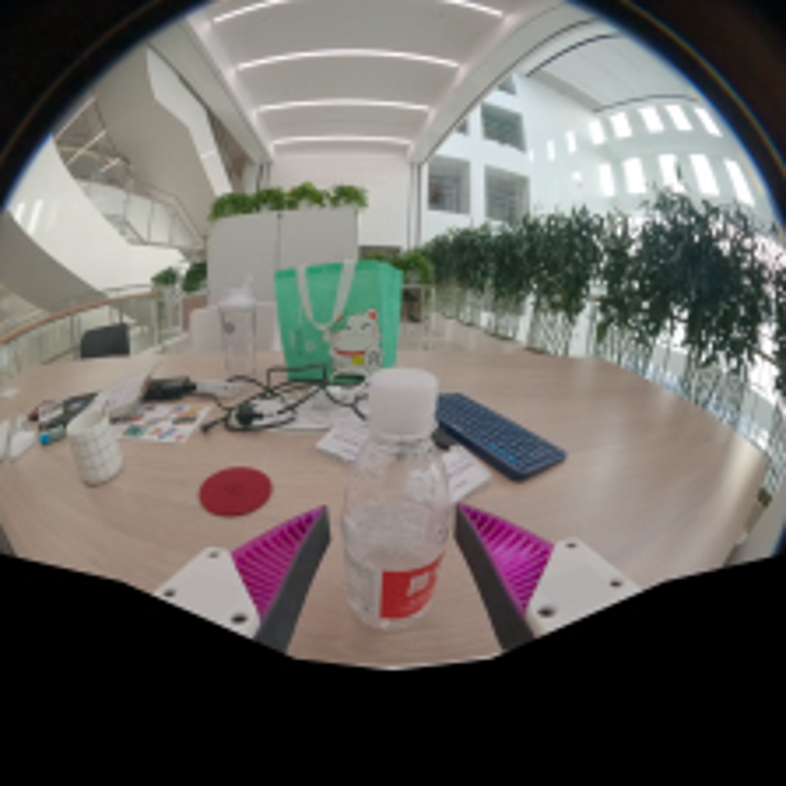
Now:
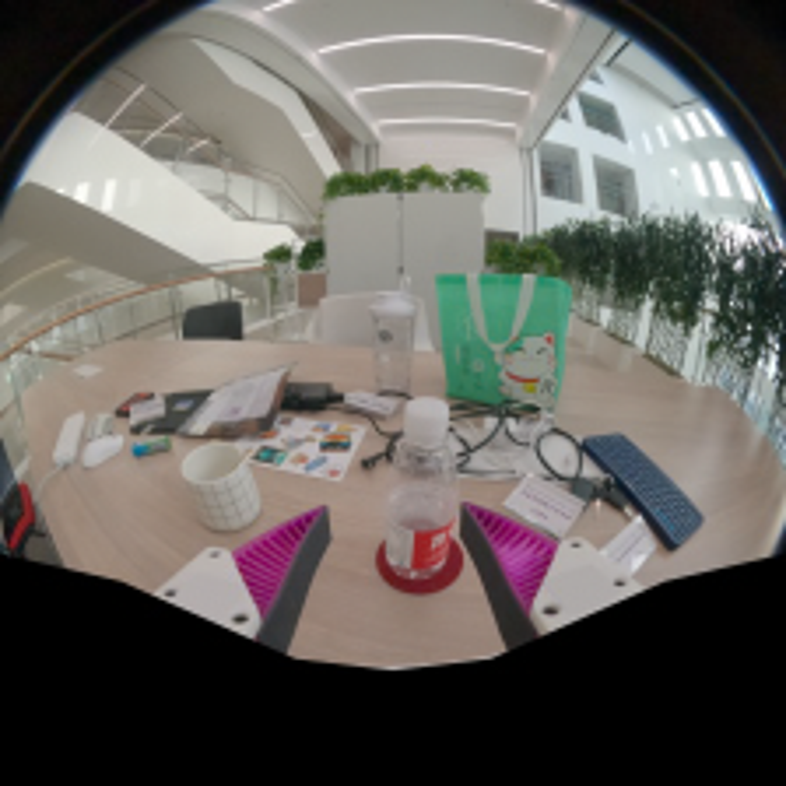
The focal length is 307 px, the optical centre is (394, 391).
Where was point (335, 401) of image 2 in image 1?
[190, 390]
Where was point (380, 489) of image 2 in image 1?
[213, 446]
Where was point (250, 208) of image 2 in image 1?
[145, 232]
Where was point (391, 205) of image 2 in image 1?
[271, 223]
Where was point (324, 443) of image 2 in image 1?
[176, 419]
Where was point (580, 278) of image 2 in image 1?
[459, 285]
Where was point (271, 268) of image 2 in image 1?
[159, 292]
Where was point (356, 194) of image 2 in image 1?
[239, 214]
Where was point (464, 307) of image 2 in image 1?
[296, 295]
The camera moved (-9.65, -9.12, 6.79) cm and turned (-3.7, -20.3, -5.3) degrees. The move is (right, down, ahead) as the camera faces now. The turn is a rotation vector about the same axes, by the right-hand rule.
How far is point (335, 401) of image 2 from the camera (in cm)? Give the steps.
Match in image 1: (190, 390)
Lens distortion: too large to triangulate
Depth ≈ 58.7 cm
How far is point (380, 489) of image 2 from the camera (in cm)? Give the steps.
Match in image 1: (213, 446)
Lens distortion: too large to triangulate
Depth ≈ 37.5 cm
